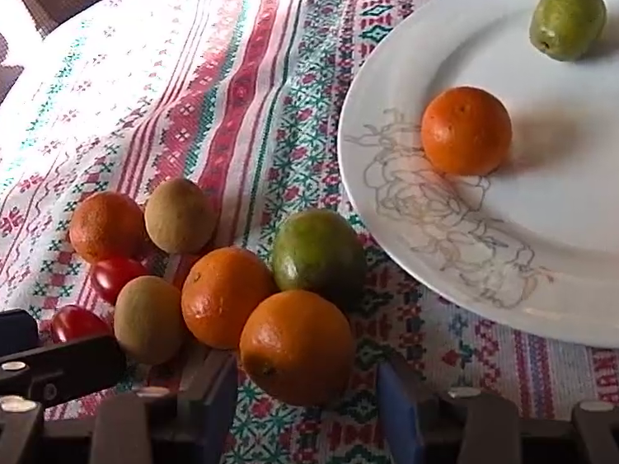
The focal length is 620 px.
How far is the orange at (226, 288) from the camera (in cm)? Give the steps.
Real size ≈ 3.2 cm
Edge pixels: (194, 335), (252, 252)
Size in pixels = √((252 - 194)² + (335 - 252)²) = 101 px
Distance from the camera = focal length · real size / size in pixels = 620 · 3.2 / 101 = 19.6 cm
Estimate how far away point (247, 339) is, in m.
0.165
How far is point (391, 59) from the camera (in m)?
0.249
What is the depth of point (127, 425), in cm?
8.3
